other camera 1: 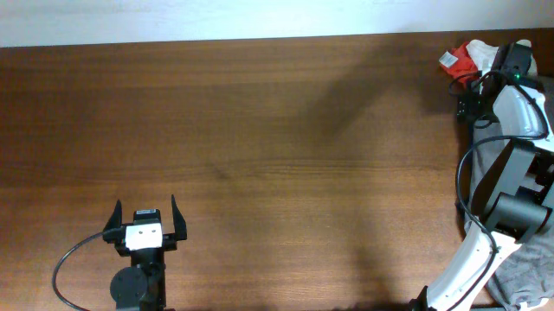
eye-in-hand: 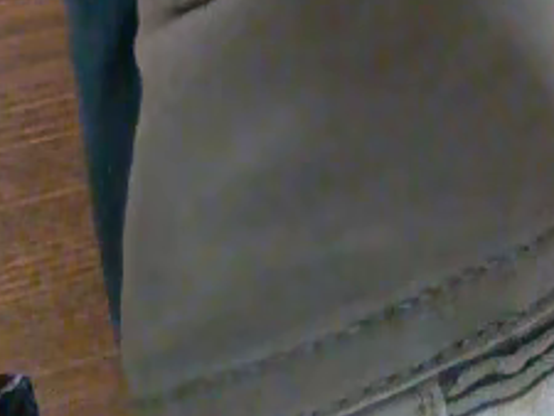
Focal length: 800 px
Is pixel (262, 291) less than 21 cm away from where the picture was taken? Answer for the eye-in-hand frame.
yes
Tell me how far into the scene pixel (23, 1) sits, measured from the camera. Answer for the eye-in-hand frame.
Somewhere near 13.8 cm.
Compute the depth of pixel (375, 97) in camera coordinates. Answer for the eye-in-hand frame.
Its depth is about 9.6 cm.
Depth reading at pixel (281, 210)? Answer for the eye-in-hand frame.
Roughly 9.5 cm.
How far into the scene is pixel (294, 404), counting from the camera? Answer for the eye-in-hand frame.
Roughly 9.6 cm from the viewpoint.
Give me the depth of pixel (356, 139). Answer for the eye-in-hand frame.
It's about 9.6 cm away.
